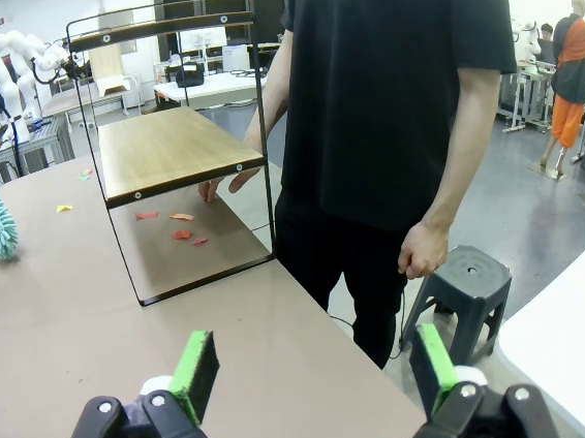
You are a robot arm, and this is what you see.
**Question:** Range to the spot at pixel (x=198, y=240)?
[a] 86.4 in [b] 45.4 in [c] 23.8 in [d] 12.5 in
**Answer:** [c]

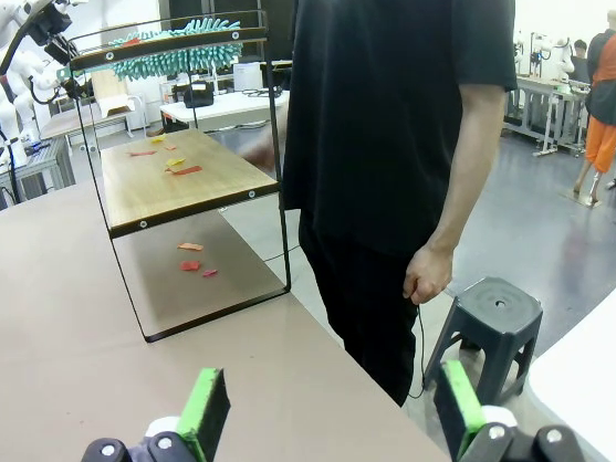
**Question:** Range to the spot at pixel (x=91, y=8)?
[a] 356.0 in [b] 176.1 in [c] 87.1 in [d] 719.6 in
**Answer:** [b]

